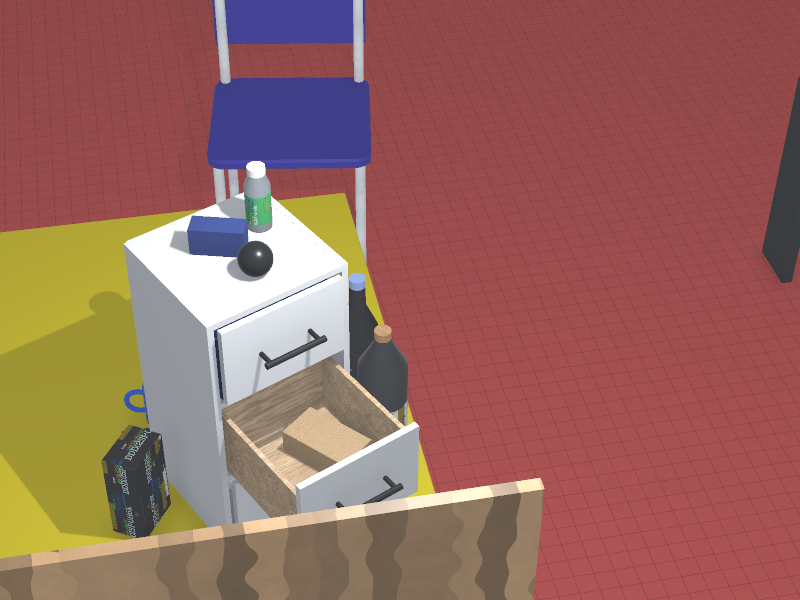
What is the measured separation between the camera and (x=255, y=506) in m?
2.534

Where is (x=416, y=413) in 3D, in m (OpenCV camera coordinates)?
(0.043, 0.296, 3.900)

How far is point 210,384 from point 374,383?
35.1 cm

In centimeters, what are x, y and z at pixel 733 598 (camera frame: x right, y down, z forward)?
(76.9, 68.8, 344.7)

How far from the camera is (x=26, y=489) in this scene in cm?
267.9

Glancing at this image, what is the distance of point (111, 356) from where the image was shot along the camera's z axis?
9.677 ft

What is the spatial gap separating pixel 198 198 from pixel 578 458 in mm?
1532

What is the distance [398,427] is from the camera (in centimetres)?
238.4

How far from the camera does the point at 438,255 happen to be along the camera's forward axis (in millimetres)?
4404

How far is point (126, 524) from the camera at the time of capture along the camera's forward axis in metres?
2.579

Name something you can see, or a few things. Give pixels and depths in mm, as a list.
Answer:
- block [216, 236]: 2348 mm
- box [321, 440]: 2460 mm

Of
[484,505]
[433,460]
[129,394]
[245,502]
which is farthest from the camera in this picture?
[433,460]

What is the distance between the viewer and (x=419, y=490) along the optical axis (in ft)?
8.810

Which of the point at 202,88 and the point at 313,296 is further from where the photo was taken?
the point at 202,88

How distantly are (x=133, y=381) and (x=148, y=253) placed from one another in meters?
0.578

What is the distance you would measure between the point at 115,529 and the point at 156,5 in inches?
129.90

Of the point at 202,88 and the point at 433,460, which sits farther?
the point at 202,88

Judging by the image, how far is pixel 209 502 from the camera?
255.6 centimetres
